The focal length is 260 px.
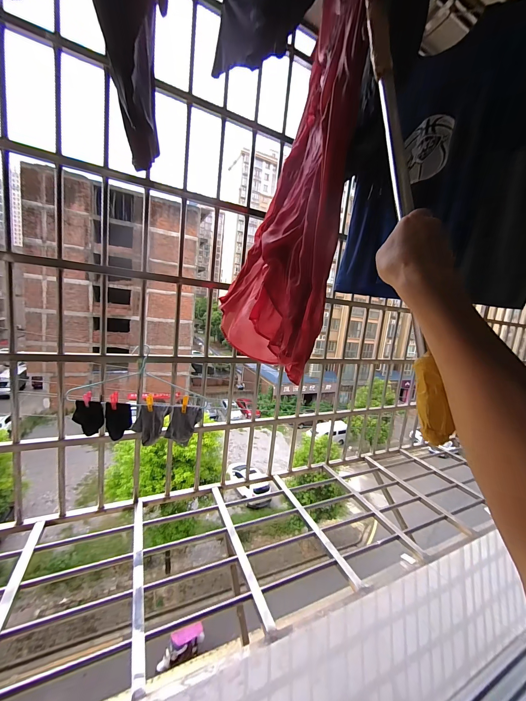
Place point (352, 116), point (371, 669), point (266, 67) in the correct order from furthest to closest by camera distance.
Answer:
1. point (266, 67)
2. point (371, 669)
3. point (352, 116)

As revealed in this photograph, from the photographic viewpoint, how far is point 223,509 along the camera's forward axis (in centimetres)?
94.6

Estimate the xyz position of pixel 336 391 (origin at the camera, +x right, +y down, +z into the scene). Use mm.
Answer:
(348, 194, 1257)

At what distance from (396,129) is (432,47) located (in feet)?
3.371

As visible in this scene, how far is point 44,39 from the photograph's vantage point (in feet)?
2.151

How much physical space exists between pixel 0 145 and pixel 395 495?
6.068 feet

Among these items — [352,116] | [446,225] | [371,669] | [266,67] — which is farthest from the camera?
[266,67]

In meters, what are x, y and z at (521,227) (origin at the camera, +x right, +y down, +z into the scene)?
(0.768, -0.364, 0.786)

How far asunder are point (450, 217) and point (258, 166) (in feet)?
2.095

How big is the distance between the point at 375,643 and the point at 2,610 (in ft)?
2.779

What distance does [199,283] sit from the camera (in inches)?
36.79

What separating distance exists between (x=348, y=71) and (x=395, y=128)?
0.306m

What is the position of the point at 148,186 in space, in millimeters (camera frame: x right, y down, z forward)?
(-352, -504, 814)

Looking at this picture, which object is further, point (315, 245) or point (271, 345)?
point (271, 345)

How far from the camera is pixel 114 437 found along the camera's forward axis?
2.687 ft

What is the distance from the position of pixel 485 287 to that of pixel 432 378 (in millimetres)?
828

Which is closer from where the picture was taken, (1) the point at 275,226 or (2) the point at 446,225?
(1) the point at 275,226

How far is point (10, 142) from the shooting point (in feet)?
2.186

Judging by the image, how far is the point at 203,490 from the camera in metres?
1.026

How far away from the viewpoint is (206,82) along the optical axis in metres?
0.807

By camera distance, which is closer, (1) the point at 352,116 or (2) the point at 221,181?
(1) the point at 352,116

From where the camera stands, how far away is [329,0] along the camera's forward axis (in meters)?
0.627

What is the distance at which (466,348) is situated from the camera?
19.9cm
